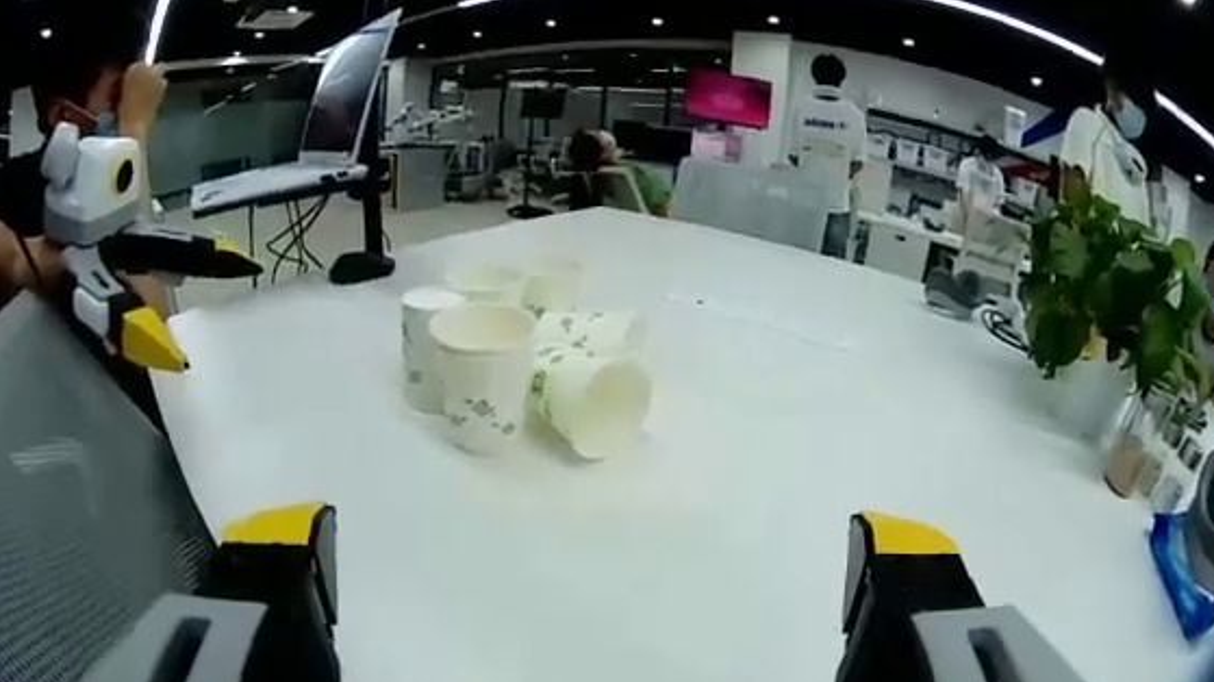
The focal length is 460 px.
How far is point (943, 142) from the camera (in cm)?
365.0
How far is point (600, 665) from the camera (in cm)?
15.9
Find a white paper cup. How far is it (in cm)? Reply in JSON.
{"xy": [483, 339], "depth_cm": 29.2}
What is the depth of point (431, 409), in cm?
33.9
